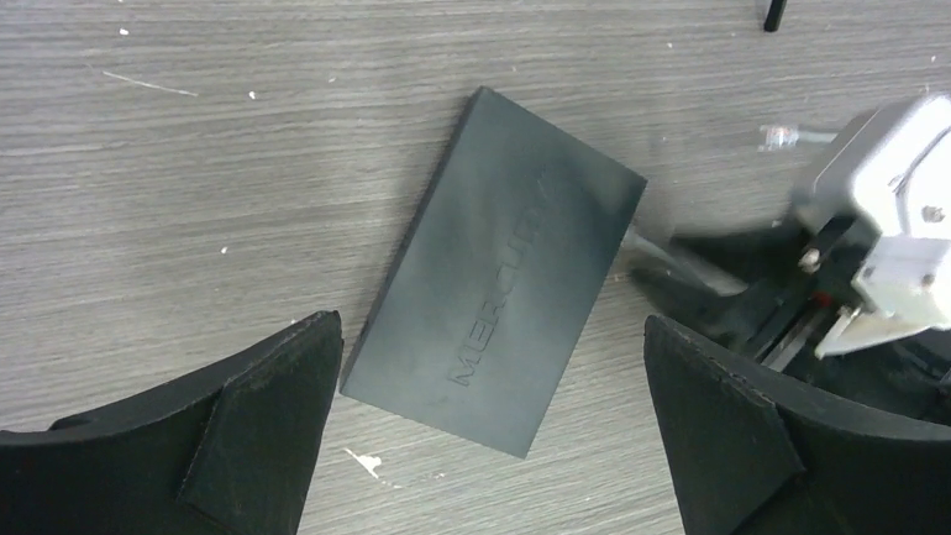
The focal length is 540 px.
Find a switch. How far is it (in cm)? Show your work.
Location: (502, 288)
Endpoints: (428, 425), (560, 129)
Span in pixels = √((560 − 428)² + (425 − 129)²) = 324 px
Actual span ≈ 15.6 cm
Distance from the camera = focal length × actual span / span in pixels = 540 × 15.6 / 324 = 26.0 cm
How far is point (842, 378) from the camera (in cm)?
19.9
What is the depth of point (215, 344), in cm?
24.7
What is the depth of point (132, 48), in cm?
22.9
